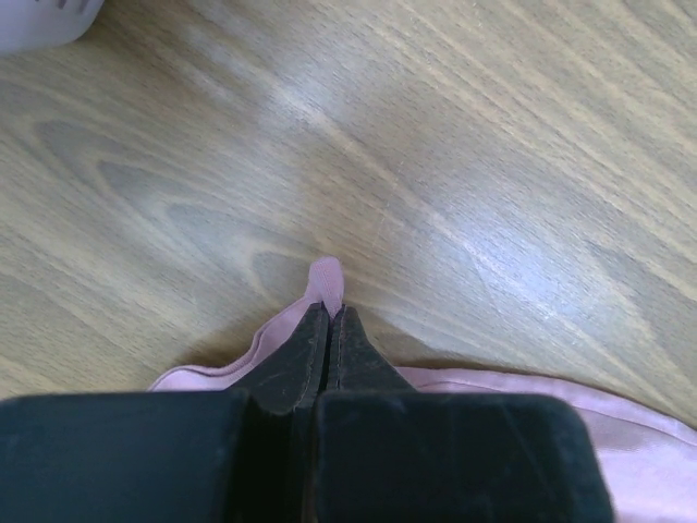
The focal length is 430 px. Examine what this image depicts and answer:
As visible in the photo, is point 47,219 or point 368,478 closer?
point 368,478

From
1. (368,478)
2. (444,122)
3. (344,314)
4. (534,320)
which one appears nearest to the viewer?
(368,478)

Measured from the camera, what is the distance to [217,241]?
159mm

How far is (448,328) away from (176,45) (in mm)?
141

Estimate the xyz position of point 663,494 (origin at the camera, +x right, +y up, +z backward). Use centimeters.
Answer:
(14.2, -10.3, -19.3)

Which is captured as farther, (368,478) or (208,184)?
(208,184)

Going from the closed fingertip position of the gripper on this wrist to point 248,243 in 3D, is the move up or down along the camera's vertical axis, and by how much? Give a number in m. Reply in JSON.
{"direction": "up", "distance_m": 0.025}

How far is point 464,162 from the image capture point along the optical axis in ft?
0.505

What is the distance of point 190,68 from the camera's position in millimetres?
143

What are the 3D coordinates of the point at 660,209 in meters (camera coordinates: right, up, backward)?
(0.118, 0.022, -0.160)

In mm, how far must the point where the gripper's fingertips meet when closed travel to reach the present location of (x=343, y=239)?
29

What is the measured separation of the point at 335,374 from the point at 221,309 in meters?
0.091

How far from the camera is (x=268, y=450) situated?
0.160 ft

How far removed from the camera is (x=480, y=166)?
0.154 metres

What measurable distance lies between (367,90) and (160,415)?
136 millimetres

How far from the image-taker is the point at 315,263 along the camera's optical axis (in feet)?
0.527

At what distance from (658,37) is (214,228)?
170mm

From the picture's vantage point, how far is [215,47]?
14.2 cm

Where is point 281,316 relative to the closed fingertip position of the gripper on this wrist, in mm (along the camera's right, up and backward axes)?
(-21, -2, -14)

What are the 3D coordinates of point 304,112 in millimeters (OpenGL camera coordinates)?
(-16, 54, -148)

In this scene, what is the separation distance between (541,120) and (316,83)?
0.081 metres

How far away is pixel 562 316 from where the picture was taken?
6.71 inches

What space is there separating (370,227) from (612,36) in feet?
0.346

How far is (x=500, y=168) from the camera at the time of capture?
0.155 metres

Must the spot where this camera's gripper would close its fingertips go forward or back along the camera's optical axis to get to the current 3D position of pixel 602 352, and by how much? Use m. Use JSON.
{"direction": "forward", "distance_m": 0.026}

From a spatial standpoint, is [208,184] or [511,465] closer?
[511,465]

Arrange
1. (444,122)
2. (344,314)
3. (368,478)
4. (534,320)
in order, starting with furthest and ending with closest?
1. (534,320)
2. (444,122)
3. (344,314)
4. (368,478)
